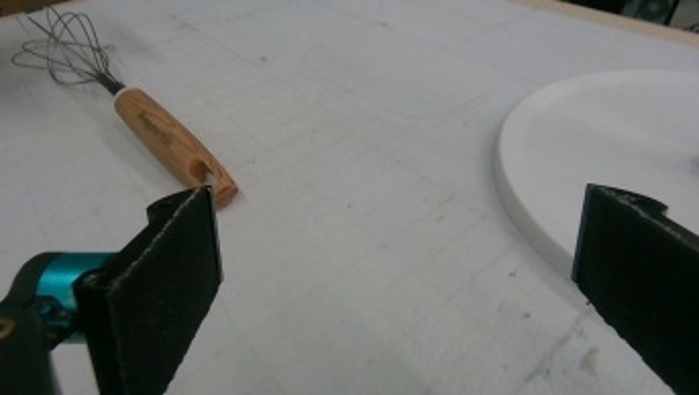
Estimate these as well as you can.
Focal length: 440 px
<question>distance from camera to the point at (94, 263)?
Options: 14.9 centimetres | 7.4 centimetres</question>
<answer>7.4 centimetres</answer>
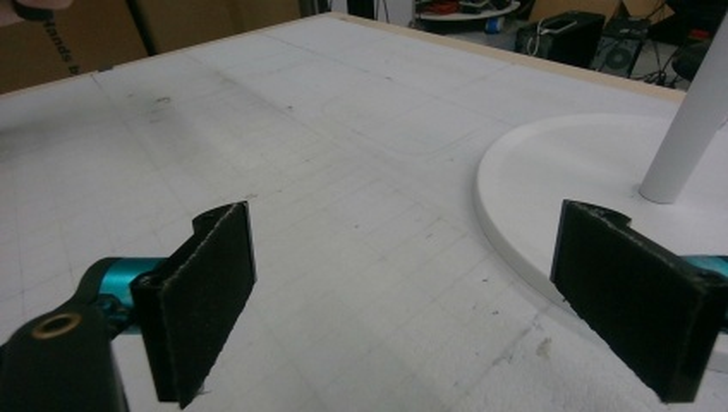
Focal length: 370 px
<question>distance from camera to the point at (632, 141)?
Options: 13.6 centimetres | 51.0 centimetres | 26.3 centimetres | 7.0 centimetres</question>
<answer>26.3 centimetres</answer>
